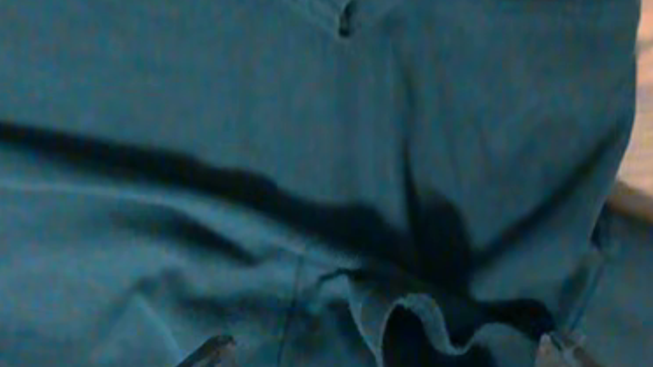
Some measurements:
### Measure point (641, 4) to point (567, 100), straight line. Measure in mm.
50 mm.

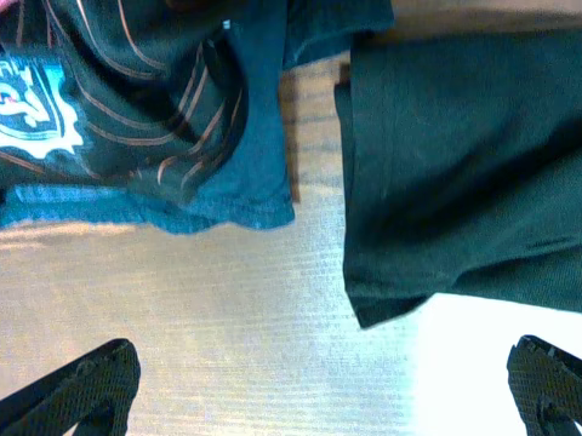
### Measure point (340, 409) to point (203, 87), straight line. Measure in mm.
215 mm.

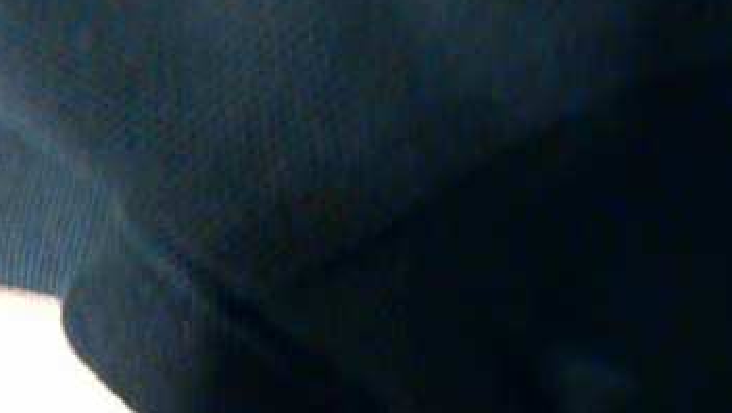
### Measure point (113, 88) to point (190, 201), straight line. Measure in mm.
16 mm.

